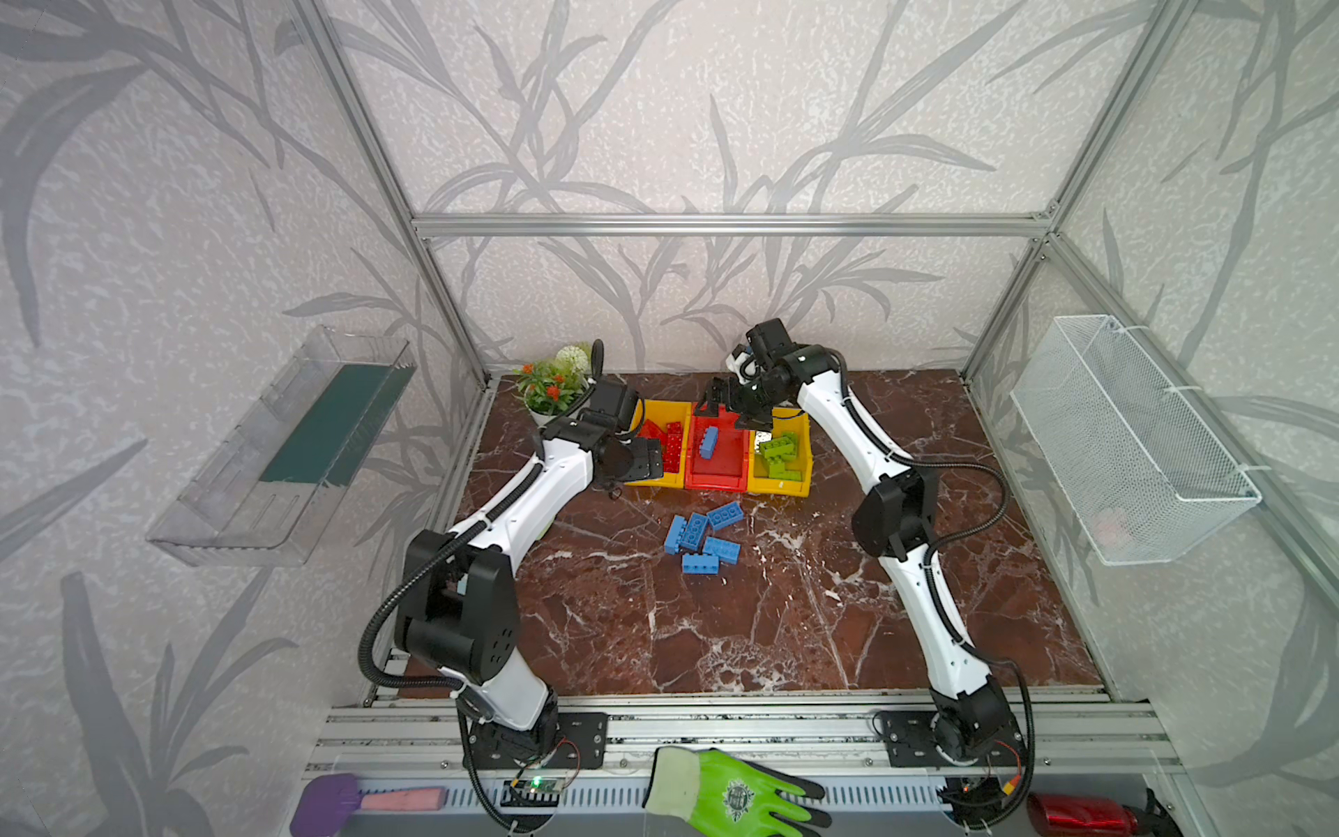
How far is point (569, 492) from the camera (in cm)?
59.1
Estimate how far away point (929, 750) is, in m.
0.74
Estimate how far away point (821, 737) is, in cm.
76.3
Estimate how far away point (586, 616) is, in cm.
87.3
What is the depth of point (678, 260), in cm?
104.4
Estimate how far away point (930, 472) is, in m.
0.64
